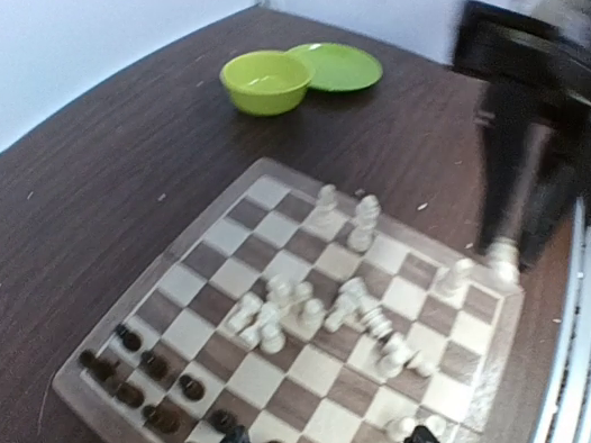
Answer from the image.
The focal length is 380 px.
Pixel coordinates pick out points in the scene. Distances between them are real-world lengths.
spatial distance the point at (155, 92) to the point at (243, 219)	30.5 cm.
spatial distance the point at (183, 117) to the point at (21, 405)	37.6 cm.
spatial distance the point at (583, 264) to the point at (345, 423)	33.0 cm.
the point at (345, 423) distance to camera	22.5 cm.
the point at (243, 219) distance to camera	33.1 cm.
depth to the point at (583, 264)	34.2 cm.
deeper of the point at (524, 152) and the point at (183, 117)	The point at (183, 117).
